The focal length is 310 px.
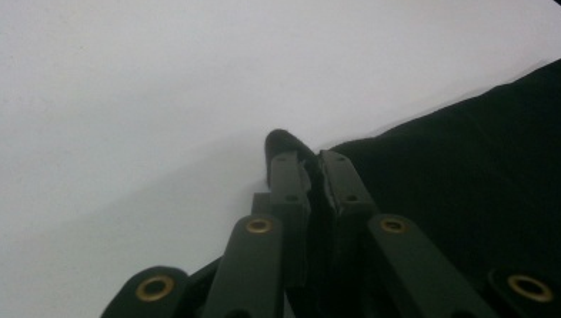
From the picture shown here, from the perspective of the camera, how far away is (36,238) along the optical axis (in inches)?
4.24

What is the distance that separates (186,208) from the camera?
5.02 inches

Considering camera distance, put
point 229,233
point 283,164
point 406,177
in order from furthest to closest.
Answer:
1. point 406,177
2. point 229,233
3. point 283,164

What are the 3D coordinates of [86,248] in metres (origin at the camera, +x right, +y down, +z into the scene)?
(-0.070, 0.032, 0.110)

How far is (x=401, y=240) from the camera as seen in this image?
6.6 centimetres

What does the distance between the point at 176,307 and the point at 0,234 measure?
95mm

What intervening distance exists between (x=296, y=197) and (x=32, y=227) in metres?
0.10

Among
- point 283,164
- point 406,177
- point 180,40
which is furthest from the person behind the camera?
point 180,40

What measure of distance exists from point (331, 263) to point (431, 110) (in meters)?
0.17

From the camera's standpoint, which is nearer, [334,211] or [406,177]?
[334,211]

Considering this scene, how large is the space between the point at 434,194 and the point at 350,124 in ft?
0.19

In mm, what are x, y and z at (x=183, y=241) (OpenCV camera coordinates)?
(-38, 32, 120)

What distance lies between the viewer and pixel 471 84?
0.24 m

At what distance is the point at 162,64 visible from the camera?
0.543 feet

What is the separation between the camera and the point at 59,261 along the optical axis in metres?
0.11

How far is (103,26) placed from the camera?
0.17 m

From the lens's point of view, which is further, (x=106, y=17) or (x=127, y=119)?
(x=106, y=17)

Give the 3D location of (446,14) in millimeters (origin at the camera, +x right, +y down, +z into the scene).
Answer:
(158, -138, 294)

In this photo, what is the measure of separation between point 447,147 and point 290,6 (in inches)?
5.85

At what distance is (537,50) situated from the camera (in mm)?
302

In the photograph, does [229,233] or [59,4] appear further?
[59,4]

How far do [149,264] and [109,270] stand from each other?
13mm

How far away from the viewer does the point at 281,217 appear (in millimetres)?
79
